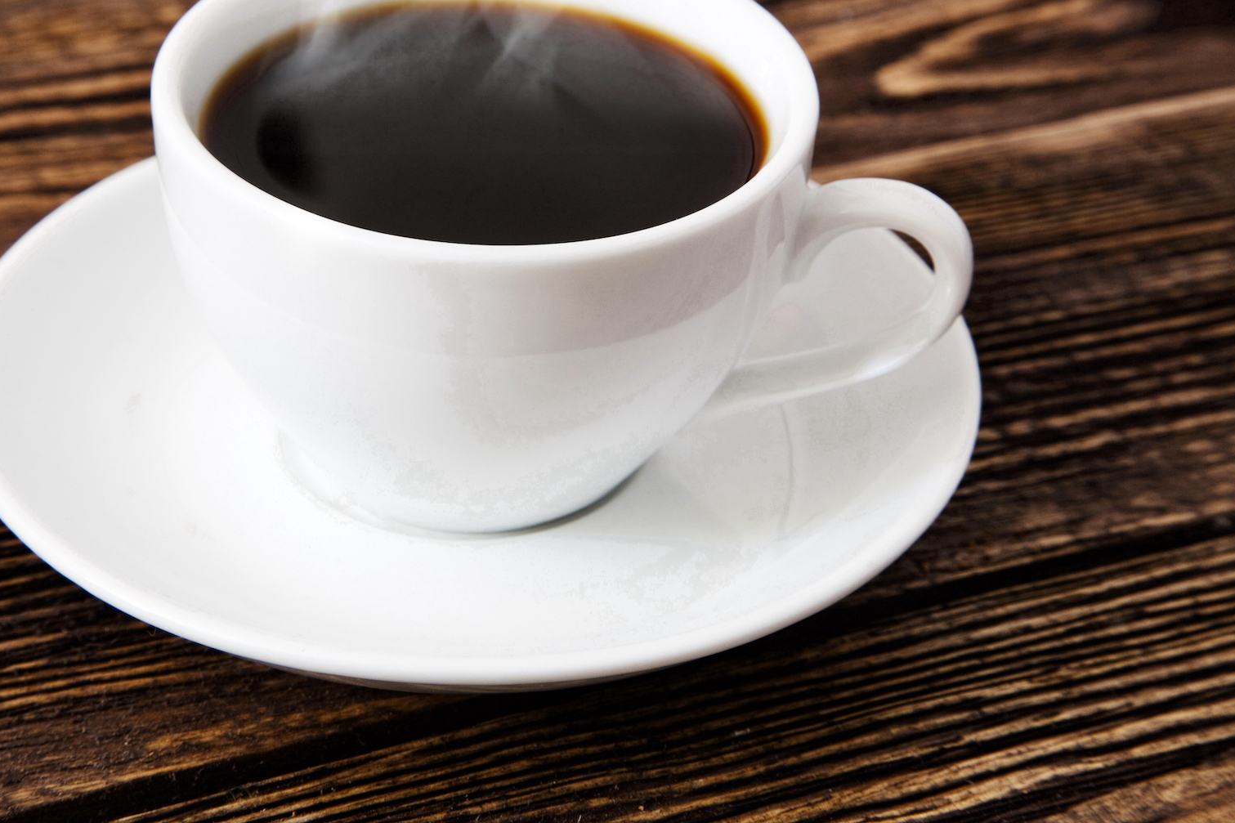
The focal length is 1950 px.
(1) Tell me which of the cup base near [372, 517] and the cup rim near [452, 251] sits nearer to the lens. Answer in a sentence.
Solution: Between the cup base near [372, 517] and the cup rim near [452, 251], the one more in the foreground is the cup rim.
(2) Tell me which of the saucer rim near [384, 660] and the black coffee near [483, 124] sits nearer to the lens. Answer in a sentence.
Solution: Between the saucer rim near [384, 660] and the black coffee near [483, 124], the one more in the foreground is the saucer rim.
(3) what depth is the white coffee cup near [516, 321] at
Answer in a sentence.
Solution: Seen from the camera, the white coffee cup near [516, 321] lies at a depth of 0.250 m.
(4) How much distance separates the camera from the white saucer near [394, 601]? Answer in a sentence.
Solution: The distance between the lens and the white saucer near [394, 601] is 0.269 m.
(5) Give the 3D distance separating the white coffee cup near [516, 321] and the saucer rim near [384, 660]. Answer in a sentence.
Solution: As the crow flies, the white coffee cup near [516, 321] to the saucer rim near [384, 660] is 0.046 m.
